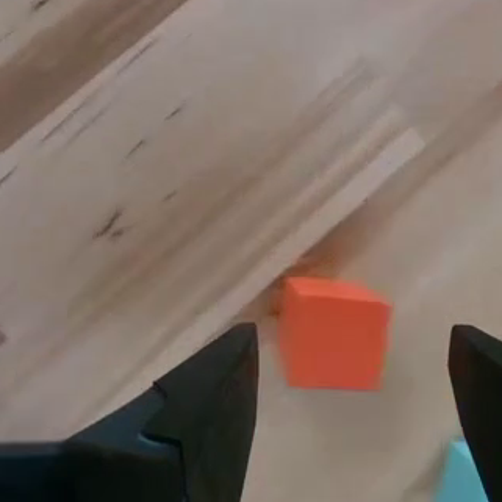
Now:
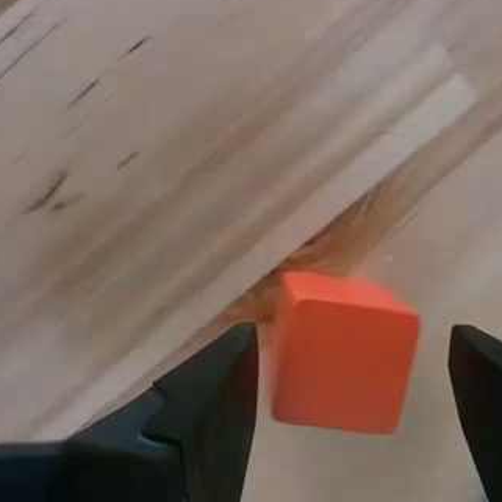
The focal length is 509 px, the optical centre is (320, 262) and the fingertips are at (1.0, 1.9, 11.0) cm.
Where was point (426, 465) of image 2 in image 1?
[403, 416]
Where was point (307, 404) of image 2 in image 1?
[310, 372]
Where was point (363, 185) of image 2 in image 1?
[345, 210]
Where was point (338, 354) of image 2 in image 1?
[336, 333]
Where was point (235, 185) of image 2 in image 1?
[249, 213]
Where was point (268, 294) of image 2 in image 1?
[276, 294]
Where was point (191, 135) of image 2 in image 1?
[216, 177]
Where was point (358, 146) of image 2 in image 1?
[340, 181]
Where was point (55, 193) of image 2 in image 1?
[113, 224]
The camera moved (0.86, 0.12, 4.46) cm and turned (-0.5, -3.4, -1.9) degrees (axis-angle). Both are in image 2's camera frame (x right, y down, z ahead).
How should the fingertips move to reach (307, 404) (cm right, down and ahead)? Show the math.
Same point in image 1: (310, 372)
Lens distortion: small
With the camera's turn undone = (310, 372) rotated by (0.5, 3.4, 1.9) degrees = (337, 368)
Shift in y = 368 - 404 = -36 px
Pixels from centre = 368 - 262 = 106 px
Depth = (focal length * move down - pixels from centre * move ahead) / shift = (509 * 0.12 - 106 * 4.46) / (-36) = (61.08 - 472.76) / (-36) = -411.68 / (-36) = 11.4 cm
Right of the camera = (x - centre x) * depth / focal length = (307 - 320) * 11.4 / 509 = -0.3 cm
Down from the camera = (y - centre y) * depth / focal length = (404 - 262) * 11.4 / 509 = 3.2 cm
Offset = (right, down, depth) - fingertips = (-0.3, 3.2, 11.4) - (1.0, 1.9, 11.0) = (-1.3, 1.3, 0.4) cm
Between the fingers? maybe
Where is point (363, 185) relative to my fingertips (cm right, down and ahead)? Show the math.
Same point in image 1: (345, 210)
Lens distortion: small
With the camera's turn undone = (345, 210) rotated by (0.5, 3.4, 1.9) degrees = (377, 207)
Shift in y = 207 - 185 = 22 px
Pixels from centre = 207 - 262 = -55 px
Depth = (focal length * move down - pixels from centre * move ahead) / shift = (509 * 0.12 - (-55) * 4.46) / 22 = (61.08 - (-245.3)) / 22 = 306.38 / 22 = 13.9 cm
Right of the camera = (x - centre x) * depth / focal length = (363 - 320) * 13.9 / 509 = 1.2 cm
Down from the camera = (y - centre y) * depth / focal length = (185 - 262) * 13.9 / 509 = -2.1 cm
Offset = (right, down, depth) - fingertips = (1.2, -2.1, 13.9) - (1.0, 1.9, 11.0) = (0.2, -4.0, 2.9) cm
Between the fingers? no
